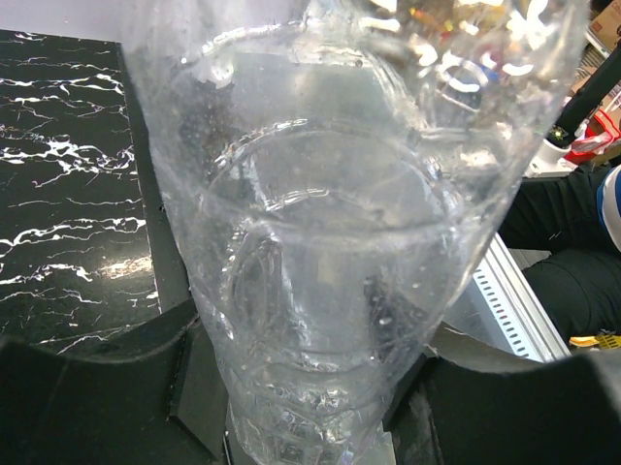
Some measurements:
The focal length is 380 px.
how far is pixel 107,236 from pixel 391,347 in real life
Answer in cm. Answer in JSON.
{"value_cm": 49.4}
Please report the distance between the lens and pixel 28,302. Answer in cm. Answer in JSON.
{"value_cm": 40.6}
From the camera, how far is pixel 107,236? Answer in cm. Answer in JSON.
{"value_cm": 47.5}
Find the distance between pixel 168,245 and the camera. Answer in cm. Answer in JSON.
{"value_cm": 50.3}
